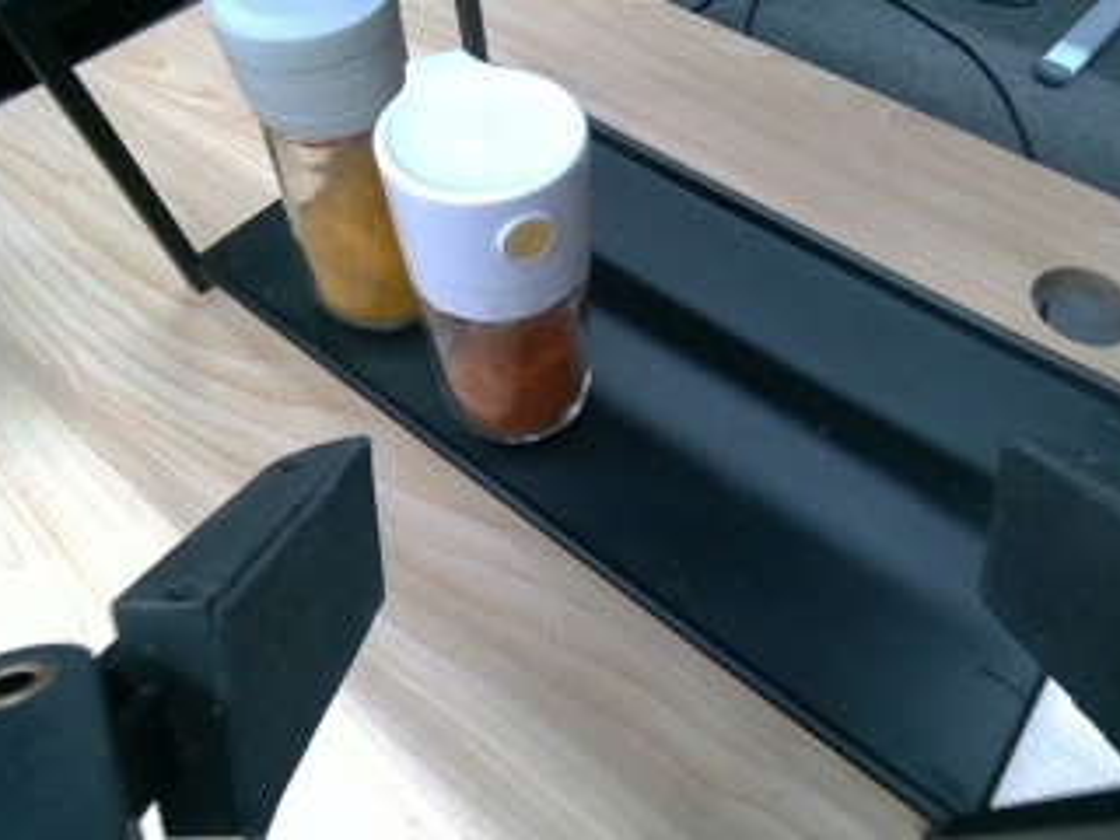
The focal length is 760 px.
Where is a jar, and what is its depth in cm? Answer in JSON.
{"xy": [481, 127], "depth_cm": 21.1}
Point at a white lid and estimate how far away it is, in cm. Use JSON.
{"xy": [316, 50], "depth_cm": 22.2}
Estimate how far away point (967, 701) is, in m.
0.255
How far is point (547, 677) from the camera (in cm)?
27.2
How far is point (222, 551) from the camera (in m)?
0.068
